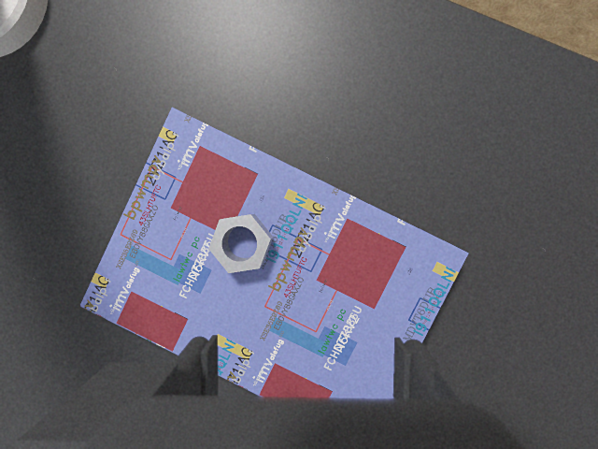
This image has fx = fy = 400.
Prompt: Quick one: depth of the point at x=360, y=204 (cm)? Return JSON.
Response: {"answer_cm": 24.7}

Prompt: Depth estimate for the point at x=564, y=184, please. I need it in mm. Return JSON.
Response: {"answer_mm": 264}

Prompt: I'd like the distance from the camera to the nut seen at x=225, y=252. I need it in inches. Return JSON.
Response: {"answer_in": 9.4}

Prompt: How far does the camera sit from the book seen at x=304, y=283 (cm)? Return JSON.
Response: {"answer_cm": 25.1}

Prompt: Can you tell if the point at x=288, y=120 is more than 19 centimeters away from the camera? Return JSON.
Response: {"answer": true}

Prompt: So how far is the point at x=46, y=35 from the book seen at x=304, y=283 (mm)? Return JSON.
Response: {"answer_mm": 242}

